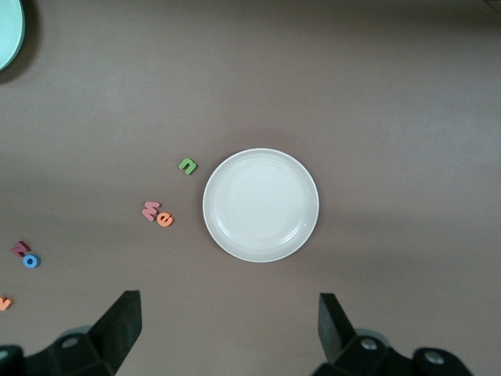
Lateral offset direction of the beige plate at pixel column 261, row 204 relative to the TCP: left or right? right
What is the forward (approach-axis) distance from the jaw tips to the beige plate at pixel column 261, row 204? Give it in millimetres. around 373 millimetres
